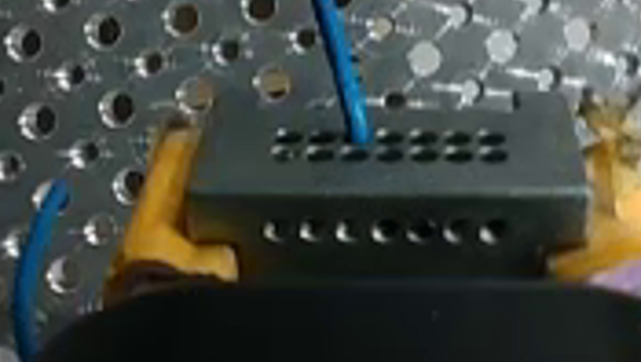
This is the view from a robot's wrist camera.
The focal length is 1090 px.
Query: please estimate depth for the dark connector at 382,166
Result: 0.119 m
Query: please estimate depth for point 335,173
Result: 0.119 m
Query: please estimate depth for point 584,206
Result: 0.115 m
